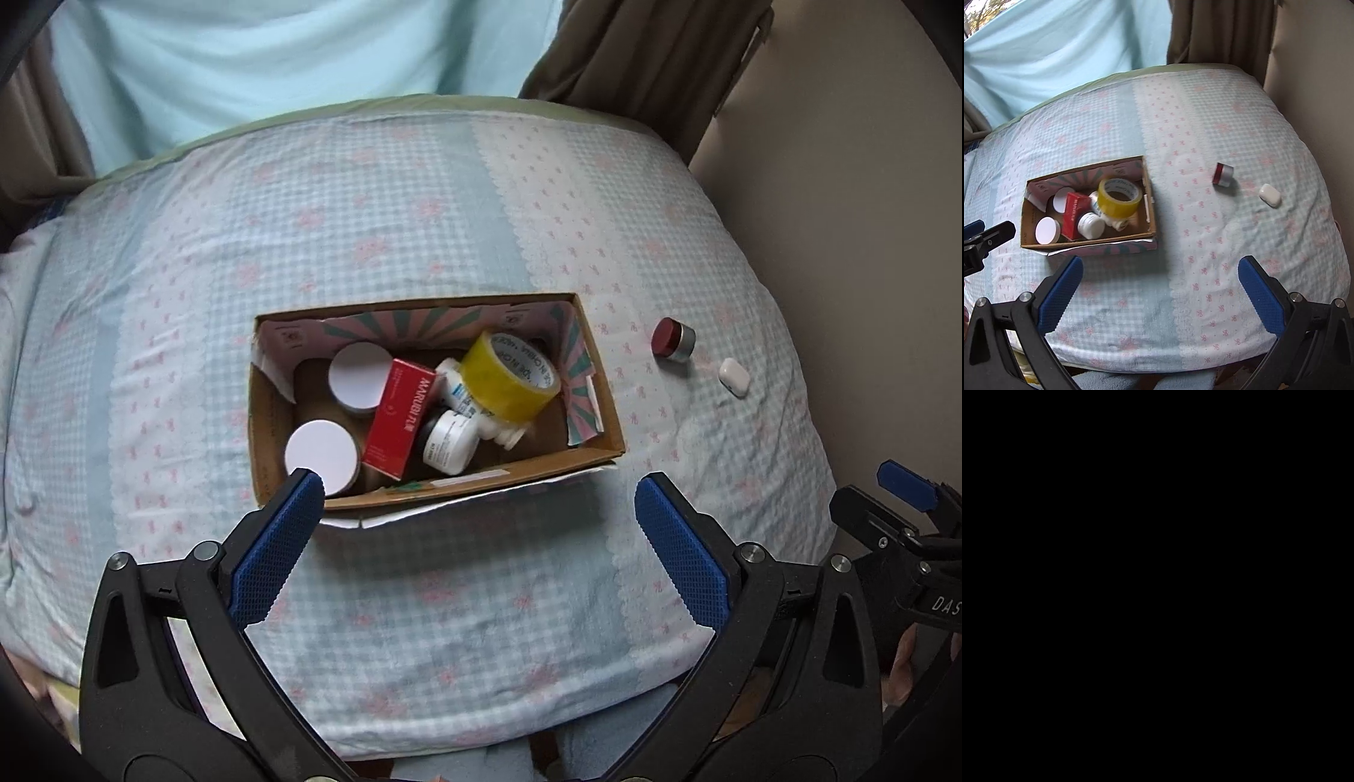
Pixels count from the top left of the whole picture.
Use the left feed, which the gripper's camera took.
Question: depth from camera for the bedspread near x=420, y=229
[m]
Answer: 0.460 m

Question: depth from camera for the spot at pixel x=412, y=197
[m]
Answer: 0.480 m

Question: depth from camera for the spot at pixel x=486, y=196
[m]
Answer: 0.504 m

Question: depth from camera for the spot at pixel x=504, y=332
[m]
Answer: 0.390 m

Question: depth from camera for the spot at pixel x=329, y=75
[m]
Answer: 0.612 m

Question: depth from camera for the spot at pixel x=483, y=342
[m]
Answer: 0.339 m

